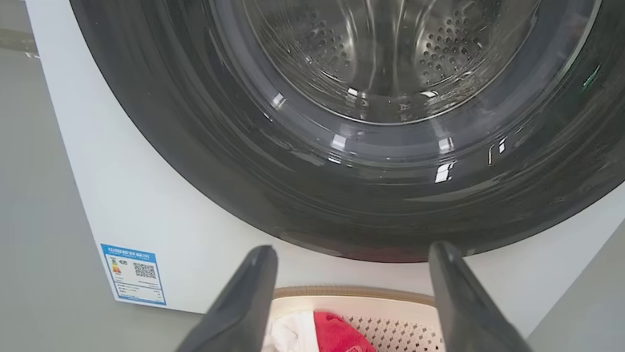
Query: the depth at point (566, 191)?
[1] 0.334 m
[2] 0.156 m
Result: 1
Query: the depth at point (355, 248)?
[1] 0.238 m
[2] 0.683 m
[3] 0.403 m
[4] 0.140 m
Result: 3
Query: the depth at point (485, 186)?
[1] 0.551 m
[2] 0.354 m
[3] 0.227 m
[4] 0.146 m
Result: 2
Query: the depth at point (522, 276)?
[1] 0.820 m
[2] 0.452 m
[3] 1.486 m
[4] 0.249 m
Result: 2
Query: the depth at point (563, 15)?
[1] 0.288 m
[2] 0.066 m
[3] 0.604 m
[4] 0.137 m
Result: 1
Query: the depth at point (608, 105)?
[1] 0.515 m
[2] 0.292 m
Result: 2
